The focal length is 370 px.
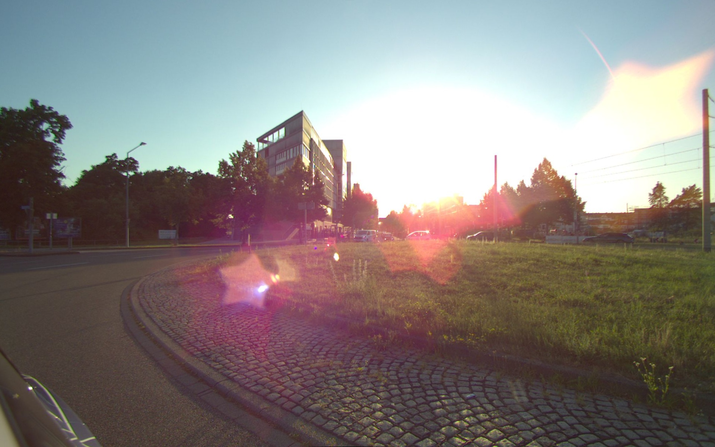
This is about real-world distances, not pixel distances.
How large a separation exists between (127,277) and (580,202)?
73011 mm

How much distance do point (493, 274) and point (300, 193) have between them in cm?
4649

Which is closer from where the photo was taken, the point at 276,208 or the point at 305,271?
the point at 305,271

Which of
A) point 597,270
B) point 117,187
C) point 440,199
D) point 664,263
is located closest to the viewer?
point 597,270

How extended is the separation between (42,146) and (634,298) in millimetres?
51654

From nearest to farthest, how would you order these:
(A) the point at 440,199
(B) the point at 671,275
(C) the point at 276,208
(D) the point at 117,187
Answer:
1. (B) the point at 671,275
2. (C) the point at 276,208
3. (A) the point at 440,199
4. (D) the point at 117,187

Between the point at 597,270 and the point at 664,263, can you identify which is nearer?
the point at 597,270

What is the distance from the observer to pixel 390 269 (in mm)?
10207

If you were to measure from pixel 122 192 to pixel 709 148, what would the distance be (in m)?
77.7

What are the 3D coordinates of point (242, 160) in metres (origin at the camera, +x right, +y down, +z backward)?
(-14.11, -7.69, -47.90)

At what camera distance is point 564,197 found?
6486cm

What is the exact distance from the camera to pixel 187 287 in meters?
9.04

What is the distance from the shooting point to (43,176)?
38466 mm

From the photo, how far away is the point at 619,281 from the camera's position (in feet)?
25.0

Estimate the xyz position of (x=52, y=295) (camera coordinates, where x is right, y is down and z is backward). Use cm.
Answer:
(-697, 167, -865)

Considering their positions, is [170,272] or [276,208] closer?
[170,272]

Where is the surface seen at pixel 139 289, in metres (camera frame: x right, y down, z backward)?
(-5.10, 1.57, -8.91)

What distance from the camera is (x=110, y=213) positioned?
51.7m

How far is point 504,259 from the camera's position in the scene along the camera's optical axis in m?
12.7

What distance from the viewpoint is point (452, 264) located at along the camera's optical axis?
11.3 meters

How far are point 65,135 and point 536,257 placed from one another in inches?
1992

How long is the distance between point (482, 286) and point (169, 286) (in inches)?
289

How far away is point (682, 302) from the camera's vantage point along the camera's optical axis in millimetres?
5648
